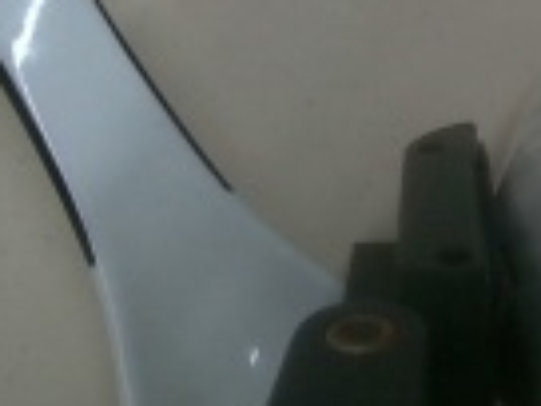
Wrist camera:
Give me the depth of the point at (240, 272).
4.1 inches
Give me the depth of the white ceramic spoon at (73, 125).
4.5 inches
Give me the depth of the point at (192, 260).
4.4 inches
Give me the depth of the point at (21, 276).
4.6 inches
